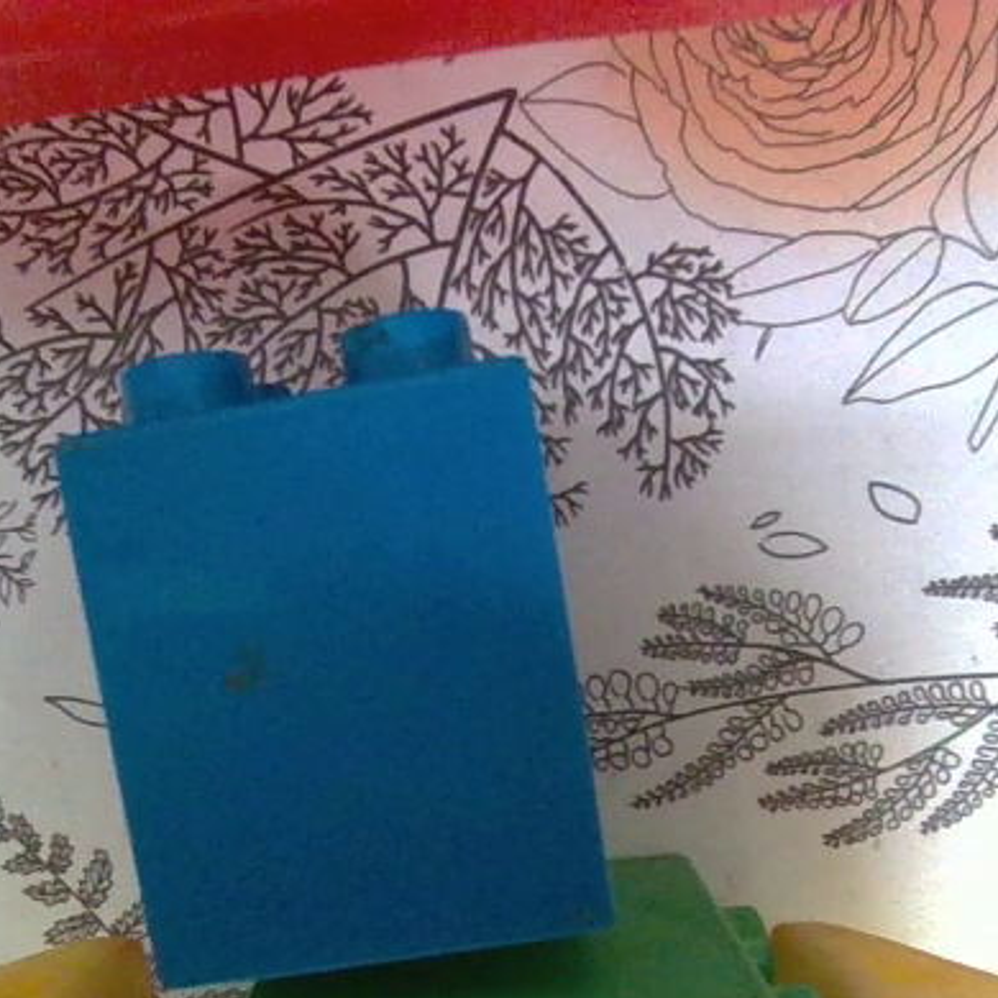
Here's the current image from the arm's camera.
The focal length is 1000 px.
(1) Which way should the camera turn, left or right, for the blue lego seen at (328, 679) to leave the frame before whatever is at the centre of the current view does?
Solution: right
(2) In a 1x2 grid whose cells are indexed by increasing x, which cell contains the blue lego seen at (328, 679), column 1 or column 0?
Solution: column 0
